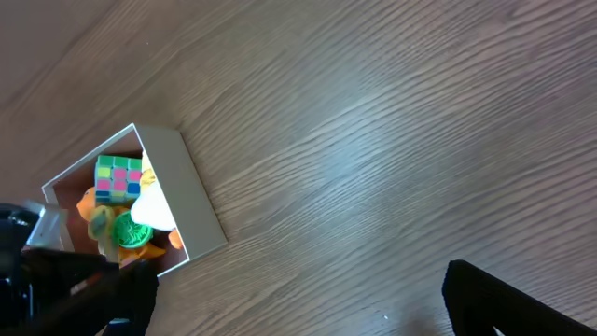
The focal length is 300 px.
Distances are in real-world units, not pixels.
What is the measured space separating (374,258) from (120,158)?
381 mm

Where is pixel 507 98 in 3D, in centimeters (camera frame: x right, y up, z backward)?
(24.1, 7.8, -34.1)

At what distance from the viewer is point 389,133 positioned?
380mm

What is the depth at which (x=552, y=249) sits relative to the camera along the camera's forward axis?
328 millimetres

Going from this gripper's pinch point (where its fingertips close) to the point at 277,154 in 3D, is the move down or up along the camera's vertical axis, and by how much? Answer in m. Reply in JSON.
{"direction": "up", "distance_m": 0.052}

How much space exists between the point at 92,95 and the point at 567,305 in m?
0.736

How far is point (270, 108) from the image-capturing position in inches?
16.83

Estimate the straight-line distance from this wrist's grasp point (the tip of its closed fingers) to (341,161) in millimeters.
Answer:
312

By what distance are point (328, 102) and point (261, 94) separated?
0.098 m

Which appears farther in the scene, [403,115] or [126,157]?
[126,157]

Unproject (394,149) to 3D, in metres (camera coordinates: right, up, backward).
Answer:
(0.123, 0.021, -0.378)

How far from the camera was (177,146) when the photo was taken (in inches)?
17.59

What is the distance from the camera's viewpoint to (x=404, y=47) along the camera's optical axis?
14.74 inches

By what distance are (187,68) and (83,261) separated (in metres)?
0.300

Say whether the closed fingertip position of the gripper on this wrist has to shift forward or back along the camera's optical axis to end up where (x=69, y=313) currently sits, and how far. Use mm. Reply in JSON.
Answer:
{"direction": "back", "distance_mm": 32}

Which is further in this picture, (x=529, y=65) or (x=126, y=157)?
(x=126, y=157)

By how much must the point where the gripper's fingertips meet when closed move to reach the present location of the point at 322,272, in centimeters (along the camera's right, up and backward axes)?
(3.6, -10.6, -31.0)

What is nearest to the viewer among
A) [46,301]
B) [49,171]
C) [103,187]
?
[46,301]

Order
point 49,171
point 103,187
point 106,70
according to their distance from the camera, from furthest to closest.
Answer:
point 49,171 → point 106,70 → point 103,187

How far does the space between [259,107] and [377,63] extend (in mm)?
169

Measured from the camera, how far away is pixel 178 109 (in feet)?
1.555

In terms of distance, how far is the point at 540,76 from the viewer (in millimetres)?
332

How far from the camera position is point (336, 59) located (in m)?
0.400

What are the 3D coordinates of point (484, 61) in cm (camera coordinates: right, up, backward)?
(21.9, 12.2, -34.8)

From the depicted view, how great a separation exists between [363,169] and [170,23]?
37.9cm

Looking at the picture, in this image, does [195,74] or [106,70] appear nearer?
[195,74]

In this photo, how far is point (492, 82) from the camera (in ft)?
1.134
